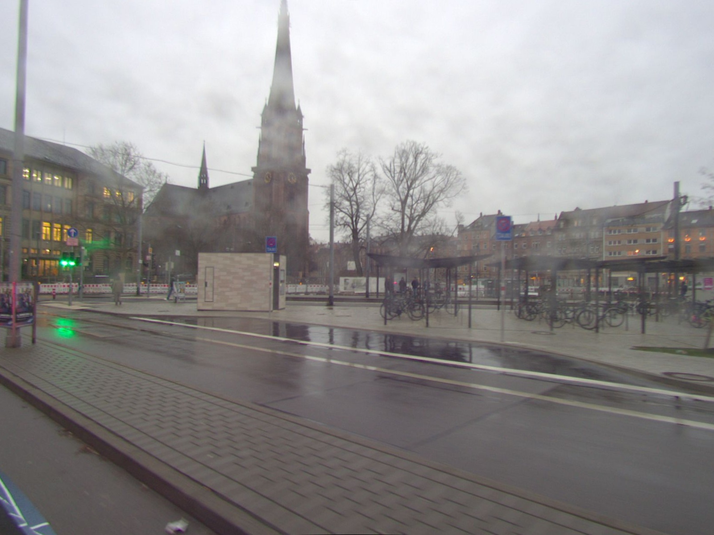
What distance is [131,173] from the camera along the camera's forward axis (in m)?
62.0

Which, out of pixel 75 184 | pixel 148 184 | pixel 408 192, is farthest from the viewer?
pixel 75 184

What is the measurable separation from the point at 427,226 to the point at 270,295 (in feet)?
137

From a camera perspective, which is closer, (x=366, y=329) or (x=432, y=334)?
(x=432, y=334)

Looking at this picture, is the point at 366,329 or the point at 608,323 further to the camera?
the point at 608,323

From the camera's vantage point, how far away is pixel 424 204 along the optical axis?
6404 centimetres

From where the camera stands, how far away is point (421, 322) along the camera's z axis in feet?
58.6

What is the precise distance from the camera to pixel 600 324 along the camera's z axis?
15317 millimetres

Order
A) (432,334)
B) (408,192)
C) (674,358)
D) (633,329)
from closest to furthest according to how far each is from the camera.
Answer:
(674,358) → (432,334) → (633,329) → (408,192)

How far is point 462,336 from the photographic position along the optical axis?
500 inches

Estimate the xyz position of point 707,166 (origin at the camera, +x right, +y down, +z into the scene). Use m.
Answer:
(8.55, -2.40, 10.86)

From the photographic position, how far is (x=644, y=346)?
493 inches

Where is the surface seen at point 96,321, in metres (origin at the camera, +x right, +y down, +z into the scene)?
(-10.09, 2.02, 17.23)

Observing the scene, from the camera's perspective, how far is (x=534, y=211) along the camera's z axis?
1119 centimetres

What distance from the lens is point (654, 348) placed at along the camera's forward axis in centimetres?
1185

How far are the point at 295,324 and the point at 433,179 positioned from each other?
49.3 meters

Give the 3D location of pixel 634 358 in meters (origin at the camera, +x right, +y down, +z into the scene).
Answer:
(5.66, 1.80, 9.10)

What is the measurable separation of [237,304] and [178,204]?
2264 inches

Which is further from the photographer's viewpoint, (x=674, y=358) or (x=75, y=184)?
(x=75, y=184)

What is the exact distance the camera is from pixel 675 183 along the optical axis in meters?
24.3

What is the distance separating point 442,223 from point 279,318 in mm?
46766

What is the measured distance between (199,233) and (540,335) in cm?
6637

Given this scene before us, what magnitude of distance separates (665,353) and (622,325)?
23.3 feet
